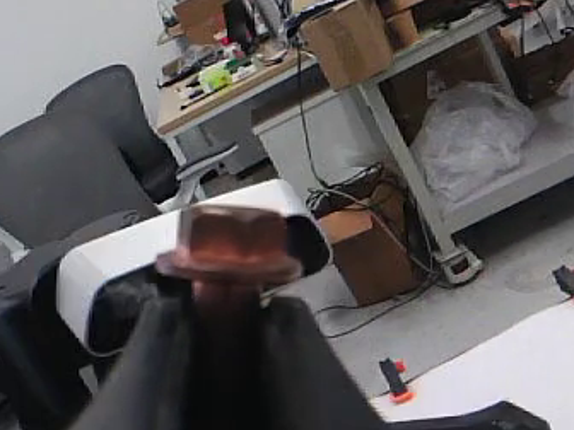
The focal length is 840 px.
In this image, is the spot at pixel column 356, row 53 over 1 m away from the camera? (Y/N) Y
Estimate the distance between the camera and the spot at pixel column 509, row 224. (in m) It's about 2.59 m away.
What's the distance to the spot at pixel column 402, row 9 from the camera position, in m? Around 2.28 m.
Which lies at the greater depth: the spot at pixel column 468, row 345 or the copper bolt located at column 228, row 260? The spot at pixel column 468, row 345, it's more distant.
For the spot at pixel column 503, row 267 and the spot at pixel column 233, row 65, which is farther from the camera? The spot at pixel column 233, row 65 is more distant.
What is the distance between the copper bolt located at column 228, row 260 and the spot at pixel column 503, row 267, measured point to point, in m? Just about 2.35 m.
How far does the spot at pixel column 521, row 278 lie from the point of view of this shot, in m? Close to 2.27 m.
